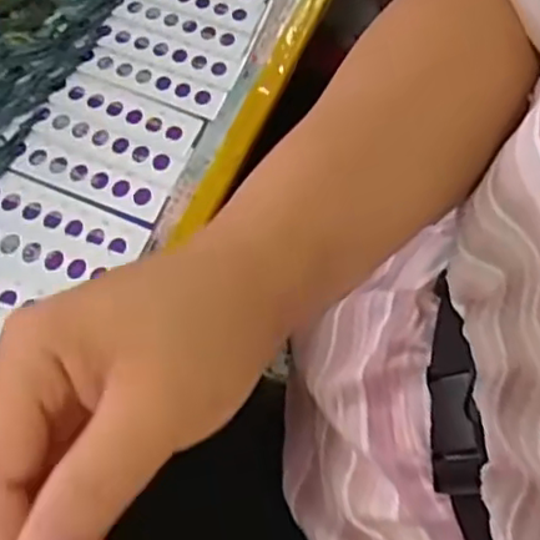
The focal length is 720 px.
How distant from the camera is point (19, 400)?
0.20 m

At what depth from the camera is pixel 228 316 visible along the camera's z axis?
0.23 metres

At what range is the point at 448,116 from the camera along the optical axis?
292mm

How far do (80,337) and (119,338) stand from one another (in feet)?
0.04

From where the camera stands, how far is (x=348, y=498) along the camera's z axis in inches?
15.80

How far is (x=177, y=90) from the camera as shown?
43.6 centimetres

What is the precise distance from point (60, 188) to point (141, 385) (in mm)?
229

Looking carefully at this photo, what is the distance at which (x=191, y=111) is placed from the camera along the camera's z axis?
0.43 m

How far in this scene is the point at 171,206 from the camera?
41.2 cm

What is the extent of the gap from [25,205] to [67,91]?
7.9cm

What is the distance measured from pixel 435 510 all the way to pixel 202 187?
20.2 centimetres

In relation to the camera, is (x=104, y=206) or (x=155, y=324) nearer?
(x=155, y=324)

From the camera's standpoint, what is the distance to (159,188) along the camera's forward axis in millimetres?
414

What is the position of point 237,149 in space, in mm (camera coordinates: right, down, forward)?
(-20, -75, 432)

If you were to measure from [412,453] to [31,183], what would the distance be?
249 mm

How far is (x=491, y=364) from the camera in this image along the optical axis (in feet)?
1.08

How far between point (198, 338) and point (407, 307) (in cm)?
19.4

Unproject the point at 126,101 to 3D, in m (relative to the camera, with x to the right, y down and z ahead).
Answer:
(-0.089, -0.104, 0.428)

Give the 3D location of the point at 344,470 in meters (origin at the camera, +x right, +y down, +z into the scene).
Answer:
(0.038, 0.103, 0.408)
